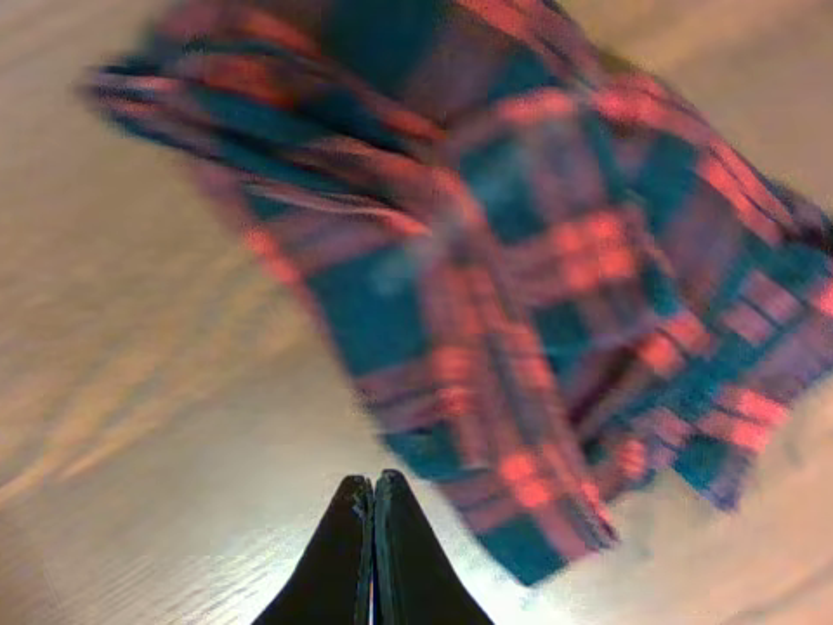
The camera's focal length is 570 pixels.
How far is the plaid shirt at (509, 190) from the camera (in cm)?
24.8
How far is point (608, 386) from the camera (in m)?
0.232
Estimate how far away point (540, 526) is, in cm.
24.2
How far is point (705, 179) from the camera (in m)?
0.236
